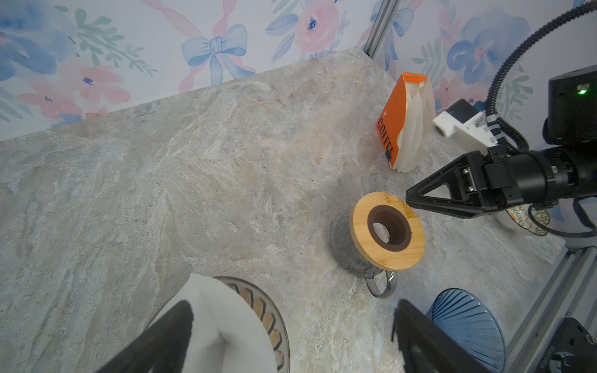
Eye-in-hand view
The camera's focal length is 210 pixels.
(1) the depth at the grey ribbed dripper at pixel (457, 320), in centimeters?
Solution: 29.5 cm
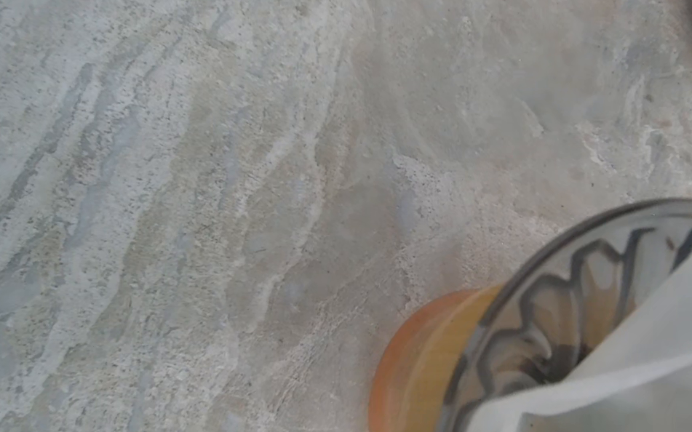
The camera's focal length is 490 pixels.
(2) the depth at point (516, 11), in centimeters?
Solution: 28.0 cm
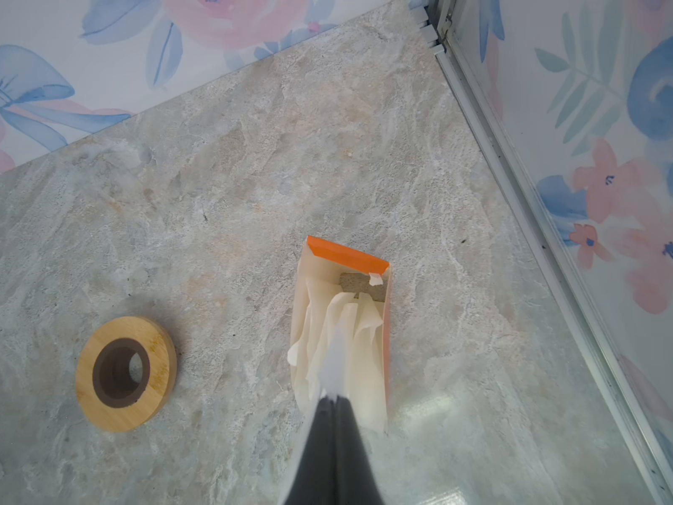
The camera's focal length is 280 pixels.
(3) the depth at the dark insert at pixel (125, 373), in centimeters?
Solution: 29.7 cm
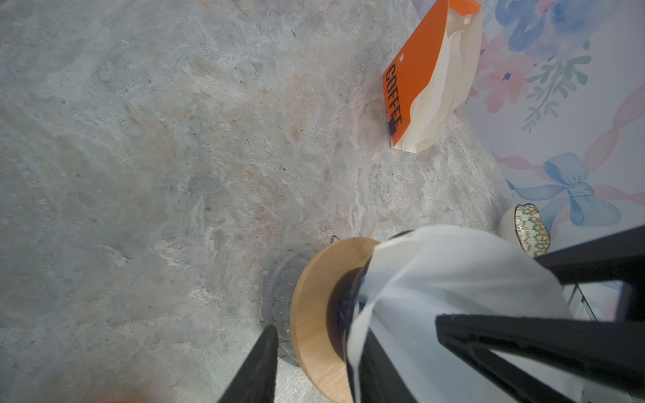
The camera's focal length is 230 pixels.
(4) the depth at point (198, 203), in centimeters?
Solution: 22.9 cm
